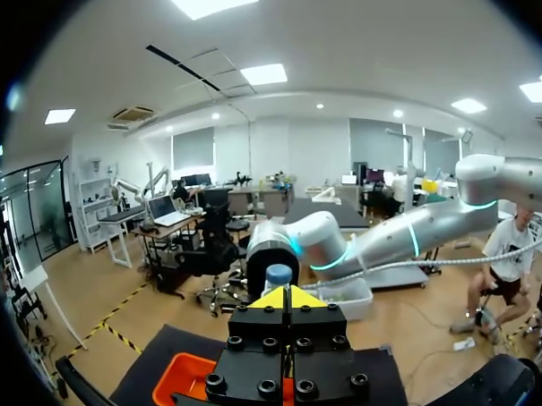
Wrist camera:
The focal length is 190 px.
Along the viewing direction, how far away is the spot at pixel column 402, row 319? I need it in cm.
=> Looks like 108.6 cm.
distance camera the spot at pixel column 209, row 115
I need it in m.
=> Roughly 3.891 m.
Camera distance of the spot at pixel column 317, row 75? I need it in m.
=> The camera is 2.366 m from the spot at pixel column 317, row 75.
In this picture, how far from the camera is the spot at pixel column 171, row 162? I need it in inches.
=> The camera is 218.1 in from the spot at pixel column 171, row 162.
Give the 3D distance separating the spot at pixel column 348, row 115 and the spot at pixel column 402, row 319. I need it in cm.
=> Roughly 449.2 cm in a straight line.
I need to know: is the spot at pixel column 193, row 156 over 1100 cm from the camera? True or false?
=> False.
